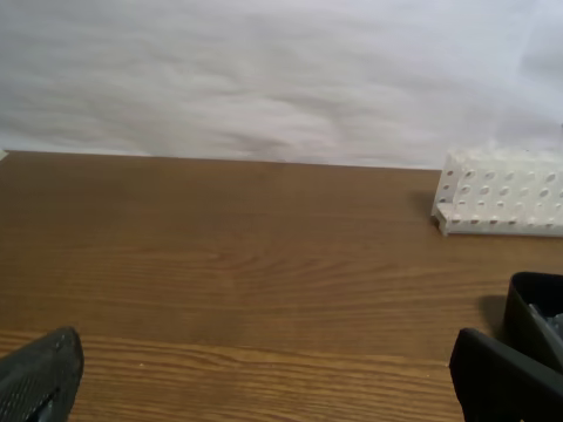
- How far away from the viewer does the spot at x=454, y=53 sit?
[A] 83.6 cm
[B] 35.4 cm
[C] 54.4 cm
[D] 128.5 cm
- C
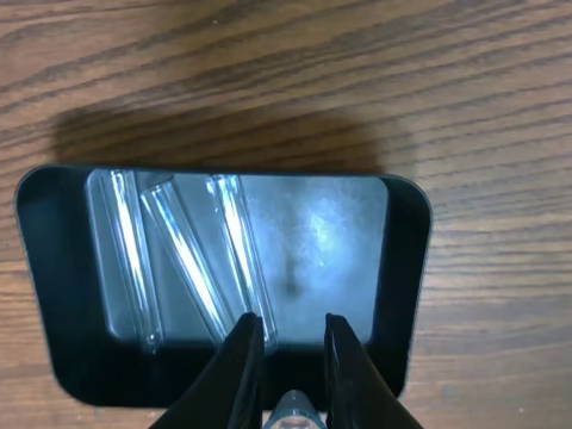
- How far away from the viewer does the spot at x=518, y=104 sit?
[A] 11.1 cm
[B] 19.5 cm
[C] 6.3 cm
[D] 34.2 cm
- B
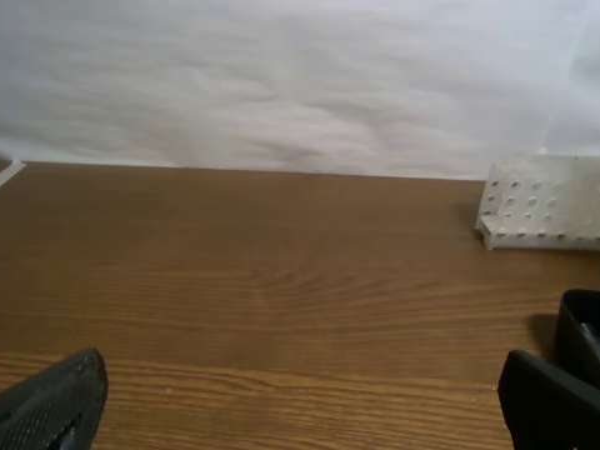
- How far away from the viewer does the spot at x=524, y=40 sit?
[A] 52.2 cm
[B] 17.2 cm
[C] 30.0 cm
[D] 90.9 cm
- A
